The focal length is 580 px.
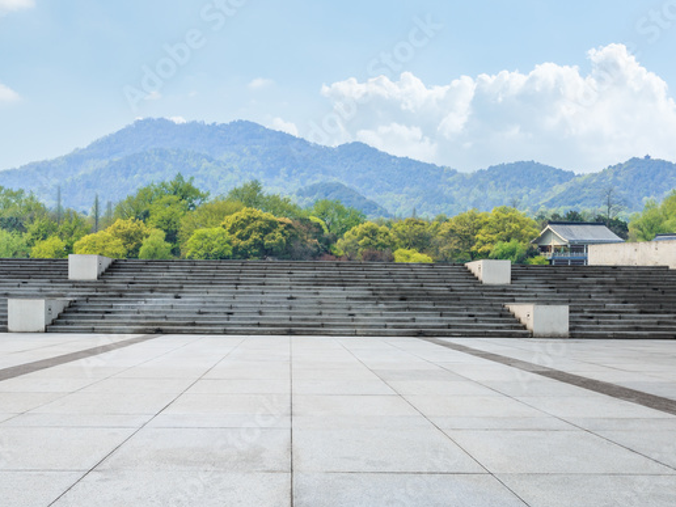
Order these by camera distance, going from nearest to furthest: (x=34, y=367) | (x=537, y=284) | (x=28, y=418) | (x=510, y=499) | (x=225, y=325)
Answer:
(x=510, y=499) < (x=28, y=418) < (x=34, y=367) < (x=225, y=325) < (x=537, y=284)

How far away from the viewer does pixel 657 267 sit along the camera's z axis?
27649 mm

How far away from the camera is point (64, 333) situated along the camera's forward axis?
52.3 ft

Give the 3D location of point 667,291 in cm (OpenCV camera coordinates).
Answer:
(1231, 158, 2331)

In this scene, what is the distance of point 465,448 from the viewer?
190 inches

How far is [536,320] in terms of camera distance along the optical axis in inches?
702

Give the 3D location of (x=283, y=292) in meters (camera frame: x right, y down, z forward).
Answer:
(-2.05, 1.49, 20.61)

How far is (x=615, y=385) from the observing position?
854cm

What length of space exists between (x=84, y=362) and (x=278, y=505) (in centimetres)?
770

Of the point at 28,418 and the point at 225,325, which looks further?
the point at 225,325

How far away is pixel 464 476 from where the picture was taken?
4.09 meters

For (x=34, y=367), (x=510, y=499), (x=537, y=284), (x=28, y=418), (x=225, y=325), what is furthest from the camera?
(x=537, y=284)

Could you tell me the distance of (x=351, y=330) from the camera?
17514 millimetres

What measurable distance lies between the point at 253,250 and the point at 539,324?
5845cm

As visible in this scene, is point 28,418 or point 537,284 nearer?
point 28,418

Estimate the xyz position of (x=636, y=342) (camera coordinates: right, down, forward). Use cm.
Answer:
(828, 261, 1713)

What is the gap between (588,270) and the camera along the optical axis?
85.4 ft

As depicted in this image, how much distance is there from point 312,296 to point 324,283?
1.75m

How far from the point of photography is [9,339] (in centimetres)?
1377

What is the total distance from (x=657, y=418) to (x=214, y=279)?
1729 centimetres

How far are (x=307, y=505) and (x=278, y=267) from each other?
67.0 ft

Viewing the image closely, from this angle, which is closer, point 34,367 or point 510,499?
point 510,499

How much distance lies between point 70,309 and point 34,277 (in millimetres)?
4404
